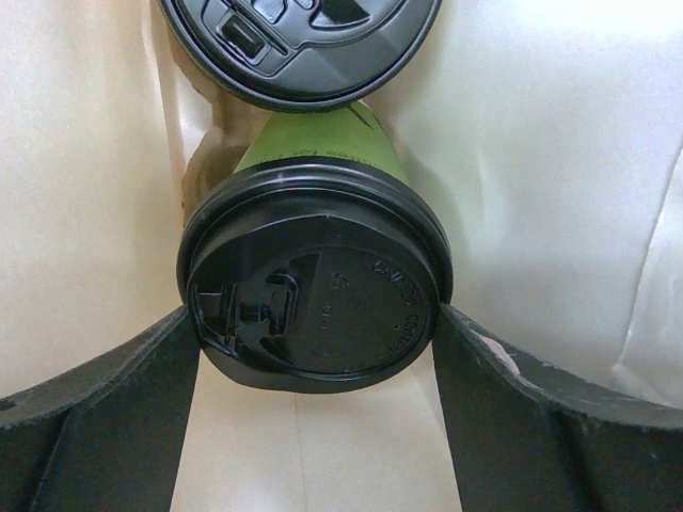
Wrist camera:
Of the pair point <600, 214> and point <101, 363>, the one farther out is point <600, 214>.
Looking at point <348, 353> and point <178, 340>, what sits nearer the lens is point <178, 340>.
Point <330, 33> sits 5 inches from the camera.
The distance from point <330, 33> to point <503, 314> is 7 inches.
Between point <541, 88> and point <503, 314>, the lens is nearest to point <541, 88>.
